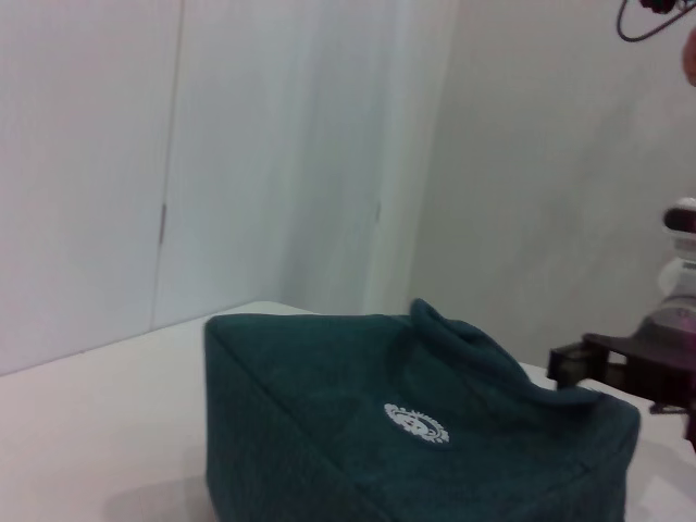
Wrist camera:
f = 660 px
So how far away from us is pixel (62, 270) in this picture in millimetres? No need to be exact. 599
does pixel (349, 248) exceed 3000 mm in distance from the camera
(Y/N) N
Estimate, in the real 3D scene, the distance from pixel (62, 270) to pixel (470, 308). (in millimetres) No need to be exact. 1161
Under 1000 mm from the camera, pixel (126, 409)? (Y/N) Y
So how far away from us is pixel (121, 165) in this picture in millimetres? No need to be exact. 635
